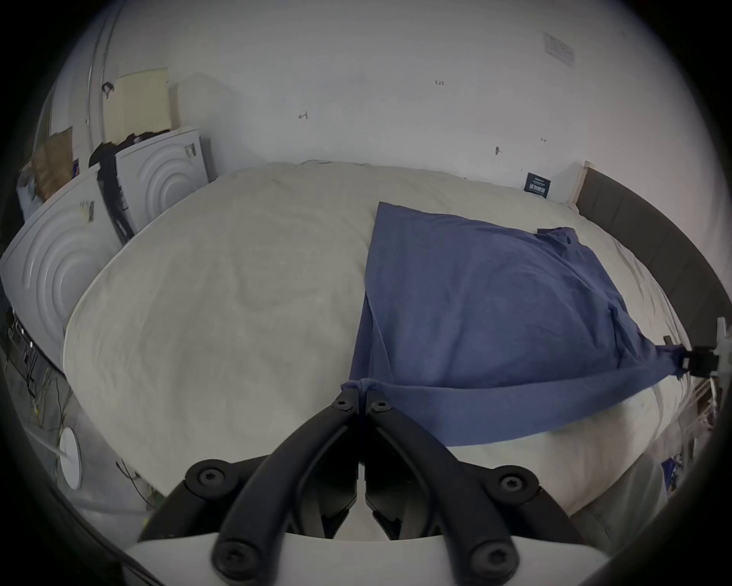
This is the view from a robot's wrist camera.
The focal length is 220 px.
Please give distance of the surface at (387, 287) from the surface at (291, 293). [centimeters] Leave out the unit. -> 13
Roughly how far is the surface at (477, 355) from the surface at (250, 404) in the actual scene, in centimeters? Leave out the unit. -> 23
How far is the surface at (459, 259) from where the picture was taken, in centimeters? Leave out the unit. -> 32
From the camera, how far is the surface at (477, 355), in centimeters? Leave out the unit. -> 21
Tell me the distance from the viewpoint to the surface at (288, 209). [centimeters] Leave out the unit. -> 45
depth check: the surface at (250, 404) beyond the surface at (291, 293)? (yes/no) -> no
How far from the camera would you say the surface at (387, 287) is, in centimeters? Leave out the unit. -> 28
